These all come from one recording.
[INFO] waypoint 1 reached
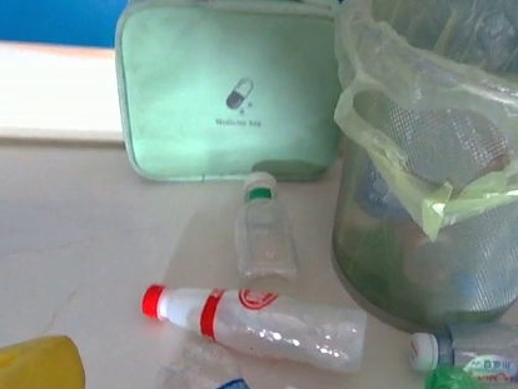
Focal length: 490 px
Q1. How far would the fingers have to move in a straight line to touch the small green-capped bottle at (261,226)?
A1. 41.4 cm

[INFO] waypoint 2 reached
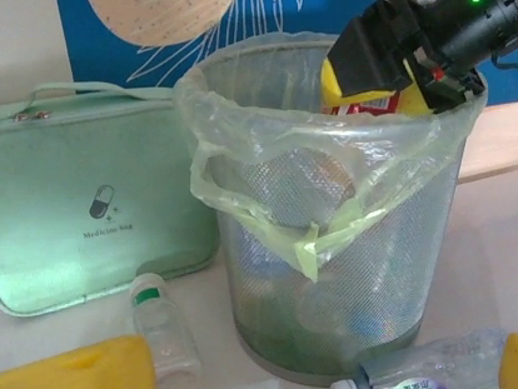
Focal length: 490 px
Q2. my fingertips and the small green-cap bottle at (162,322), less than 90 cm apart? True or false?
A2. true

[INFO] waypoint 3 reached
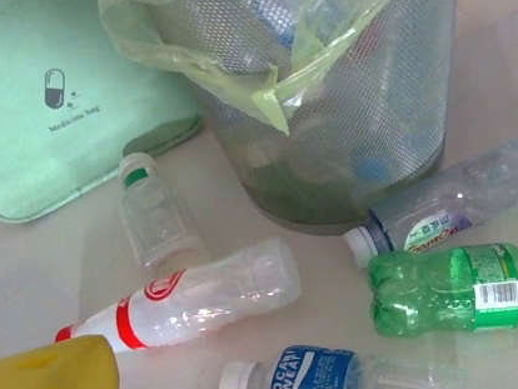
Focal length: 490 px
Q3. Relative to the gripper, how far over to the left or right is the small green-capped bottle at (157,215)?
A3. left 14.8 cm

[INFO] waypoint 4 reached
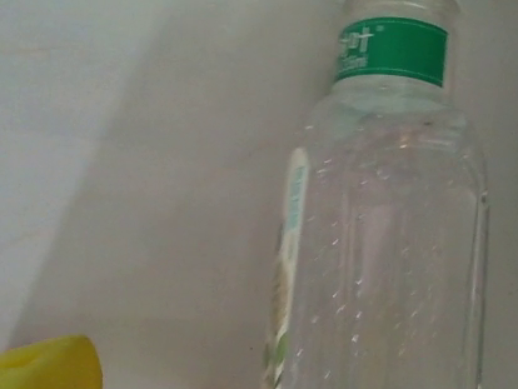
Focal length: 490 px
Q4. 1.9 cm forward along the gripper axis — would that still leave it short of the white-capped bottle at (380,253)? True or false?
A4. true

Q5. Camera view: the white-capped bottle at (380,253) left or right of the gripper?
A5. right

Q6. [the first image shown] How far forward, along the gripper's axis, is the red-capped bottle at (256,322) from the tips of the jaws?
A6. 25.3 cm

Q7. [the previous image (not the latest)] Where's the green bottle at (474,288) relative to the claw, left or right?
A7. right

